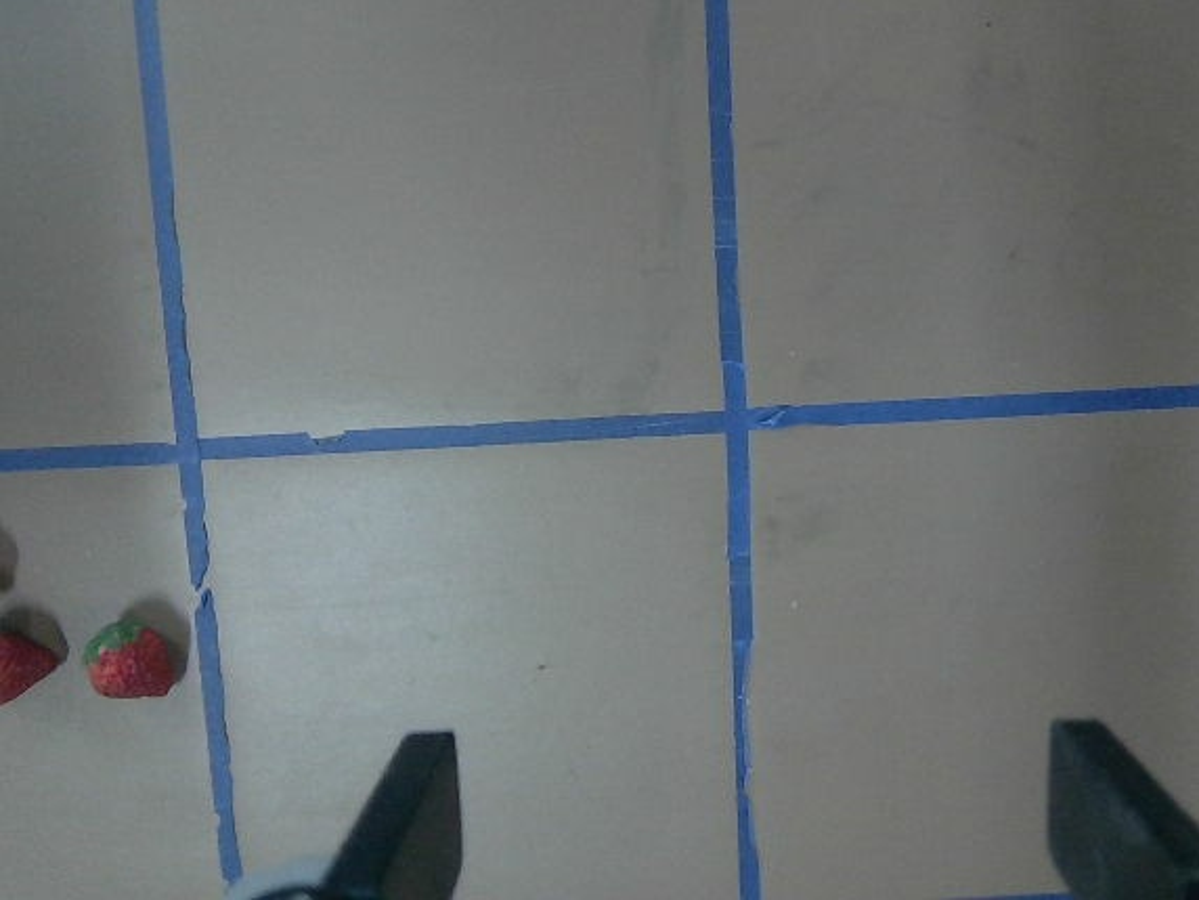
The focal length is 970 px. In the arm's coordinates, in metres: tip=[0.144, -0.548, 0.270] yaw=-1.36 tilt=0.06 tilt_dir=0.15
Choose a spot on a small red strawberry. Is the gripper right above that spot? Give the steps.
Small red strawberry: pixel (128, 657)
Spot straight below the gripper: (705, 499)
Offset right in the picture ≈ -0.251 m
Offset up in the picture ≈ -0.061 m
Picture right, in the arm's axes = (cos(yaw), sin(yaw)) = (cos(-1.36), sin(-1.36)) = (0.209, -0.978)
Picture up, in the arm's axes = (-sin(yaw), cos(yaw)) = (0.978, 0.209)
Move = offset right · picture right + offset up · picture up = -0.251 · (0.209, -0.978) + (-0.061) · (0.978, 0.209) = (-0.112, 0.233) m
Target = tip + move = (0.144, -0.548) + (-0.112, 0.233) = (0.032, -0.315) m
Length of the move = √((-0.112)² + 0.233²) = 0.259 m
Lined up (within 0.02 m)? 0.259 ≥ 0.02, so no
